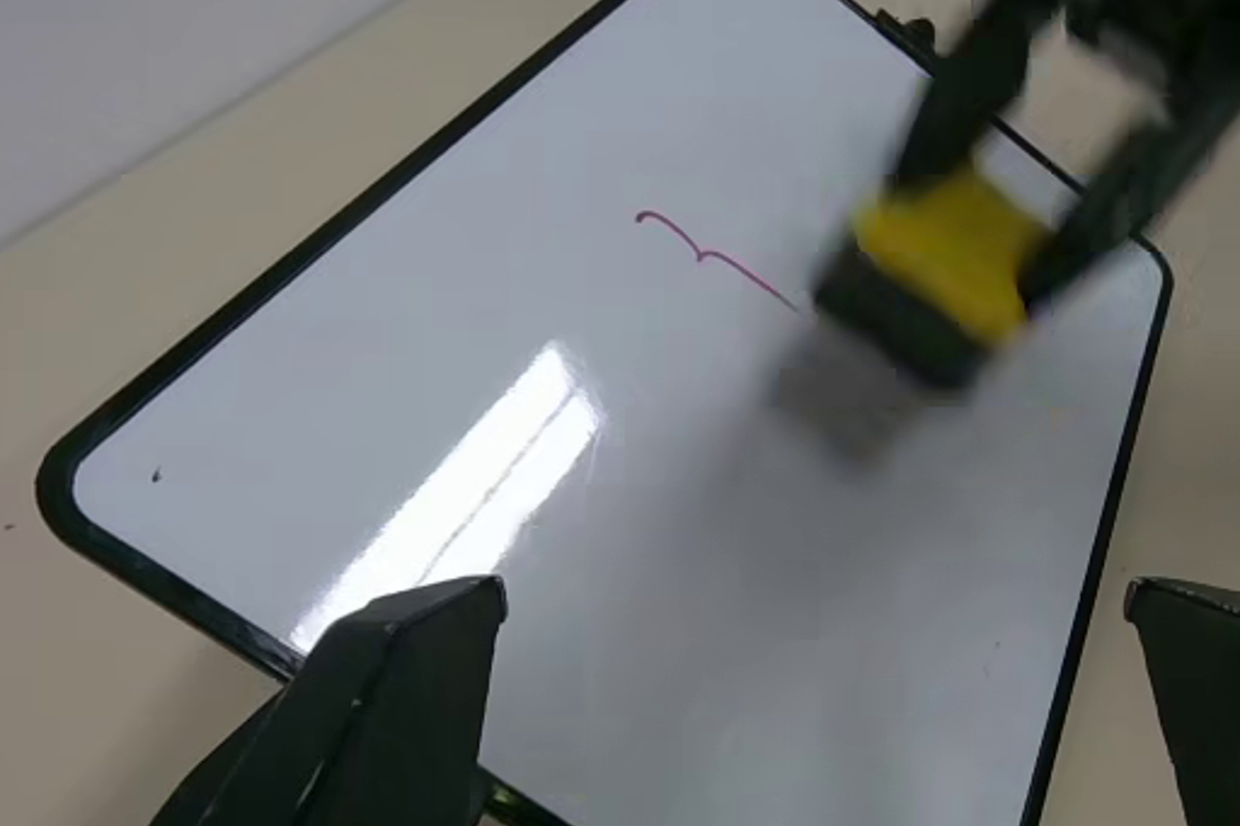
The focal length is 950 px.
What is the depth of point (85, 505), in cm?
15.8
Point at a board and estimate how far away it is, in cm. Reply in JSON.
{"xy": [550, 366], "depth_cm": 21.1}
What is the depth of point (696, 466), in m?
0.218
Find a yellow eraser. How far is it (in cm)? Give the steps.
Position in the image: (953, 243)
Edge pixels: (903, 197), (1021, 298)
Size in pixels = sqrt((1021 - 903)**2 + (298 - 197)**2) = 155 px
Physical size ~ 3.0 cm
Distance = focal length * physical size / size in pixels = 950 * 3.0 / 155 = 18.4 cm
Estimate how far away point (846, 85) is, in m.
0.305
